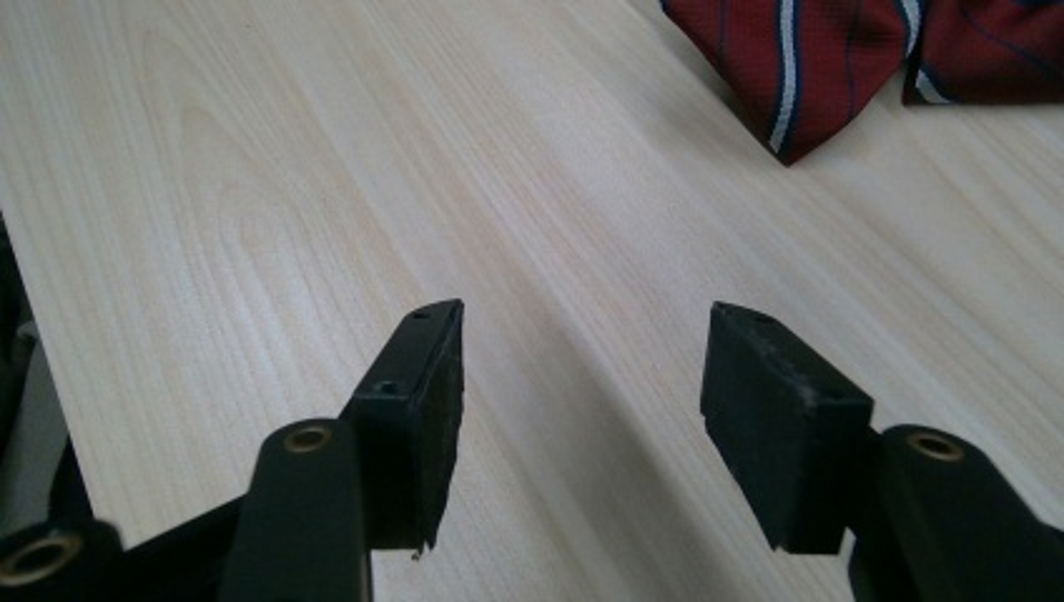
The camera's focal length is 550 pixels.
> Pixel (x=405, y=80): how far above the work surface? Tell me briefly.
Its height is 0.0 centimeters.
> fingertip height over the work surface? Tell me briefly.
The tips are 3.7 centimeters up.
